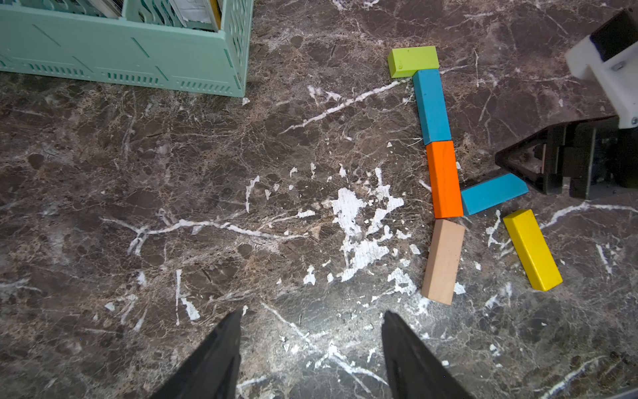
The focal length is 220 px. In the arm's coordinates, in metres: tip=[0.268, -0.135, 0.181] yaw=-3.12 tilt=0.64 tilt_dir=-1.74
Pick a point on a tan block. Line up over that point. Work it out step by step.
Tan block: at (444, 256)
Going straight down, the gripper lands at: (291, 270)
Error right in the image ≈ 0.178 m
Error up in the image ≈ 0.013 m
Image right, in the arm's axes = (cos(yaw), sin(yaw)) = (cos(-3.12), sin(-3.12)) = (-1.000, -0.022)
Image up, in the arm's axes = (-sin(yaw), cos(yaw)) = (0.022, -1.000)
Move = error right × image right + error up × image up = 0.178 × (-1.000, -0.022) + 0.013 × (0.022, -1.000) = (-0.178, -0.017) m
Goal = tip + move = (0.268, -0.135) + (-0.178, -0.017) = (0.090, -0.152) m
Distance to move = √((-0.178)² + (-0.017)²) = 0.179 m
Lined up before moving (within 0.02 m)? 0.179 ≥ 0.02, so no
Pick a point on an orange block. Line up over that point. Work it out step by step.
Orange block: at (442, 158)
Going straight down, the gripper lands at: (291, 270)
Error right in the image ≈ 0.183 m
Error up in the image ≈ 0.124 m
Image right, in the arm's axes = (cos(yaw), sin(yaw)) = (cos(-3.12), sin(-3.12)) = (-1.000, -0.022)
Image up, in the arm's axes = (-sin(yaw), cos(yaw)) = (0.022, -1.000)
Move = error right × image right + error up × image up = 0.183 × (-1.000, -0.022) + 0.124 × (0.022, -1.000) = (-0.180, -0.128) m
Goal = tip + move = (0.268, -0.135) + (-0.180, -0.128) = (0.088, -0.263) m
Distance to move = √((-0.180)² + (-0.128)²) = 0.221 m
Lined up before moving (within 0.02 m)? 0.221 ≥ 0.02, so no
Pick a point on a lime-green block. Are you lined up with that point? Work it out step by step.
Lime-green block: at (408, 60)
Going straight down, the gripper lands at: (291, 270)
Error right in the image ≈ 0.146 m
Error up in the image ≈ 0.244 m
Image right, in the arm's axes = (cos(yaw), sin(yaw)) = (cos(-3.12), sin(-3.12)) = (-1.000, -0.022)
Image up, in the arm's axes = (-sin(yaw), cos(yaw)) = (0.022, -1.000)
Move = error right × image right + error up × image up = 0.146 × (-1.000, -0.022) + 0.244 × (0.022, -1.000) = (-0.141, -0.247) m
Goal = tip + move = (0.268, -0.135) + (-0.141, -0.247) = (0.127, -0.382) m
Distance to move = √((-0.141)² + (-0.247)²) = 0.284 m
Lined up (within 0.02 m)? 0.284 ≥ 0.02, so no
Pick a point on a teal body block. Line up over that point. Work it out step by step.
Teal body block: at (490, 193)
Going straight down, the gripper lands at: (291, 270)
Error right in the image ≈ 0.246 m
Error up in the image ≈ 0.085 m
Image right, in the arm's axes = (cos(yaw), sin(yaw)) = (cos(-3.12), sin(-3.12)) = (-1.000, -0.022)
Image up, in the arm's axes = (-sin(yaw), cos(yaw)) = (0.022, -1.000)
Move = error right × image right + error up × image up = 0.246 × (-1.000, -0.022) + 0.085 × (0.022, -1.000) = (-0.244, -0.090) m
Goal = tip + move = (0.268, -0.135) + (-0.244, -0.090) = (0.024, -0.225) m
Distance to move = √((-0.244)² + (-0.090)²) = 0.260 m
Lined up before moving (within 0.02 m)? 0.260 ≥ 0.02, so no
